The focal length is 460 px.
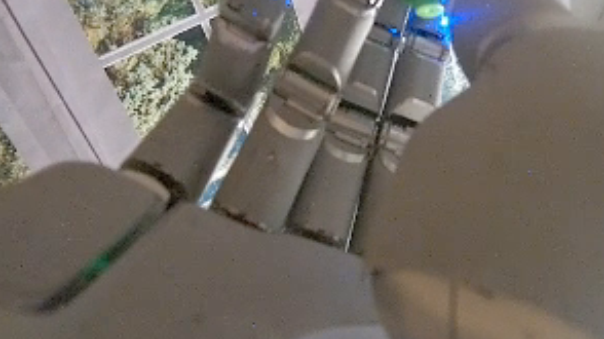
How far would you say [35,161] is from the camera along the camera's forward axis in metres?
0.488

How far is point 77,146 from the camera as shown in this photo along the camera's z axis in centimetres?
50.4

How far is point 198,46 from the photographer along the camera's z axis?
53.6 cm

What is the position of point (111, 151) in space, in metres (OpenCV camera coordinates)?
(-0.197, -0.021, 0.521)

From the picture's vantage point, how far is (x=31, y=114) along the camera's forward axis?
474 mm

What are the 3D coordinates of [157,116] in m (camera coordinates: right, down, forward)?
(-0.157, -0.057, 0.536)

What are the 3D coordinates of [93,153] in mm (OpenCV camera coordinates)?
(-212, -18, 513)

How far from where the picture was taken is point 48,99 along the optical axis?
1.562 ft

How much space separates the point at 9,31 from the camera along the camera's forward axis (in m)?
0.443

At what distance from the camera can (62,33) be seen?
0.465 m

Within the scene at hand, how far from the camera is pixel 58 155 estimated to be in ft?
1.630

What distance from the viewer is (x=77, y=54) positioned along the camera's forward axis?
1.564ft
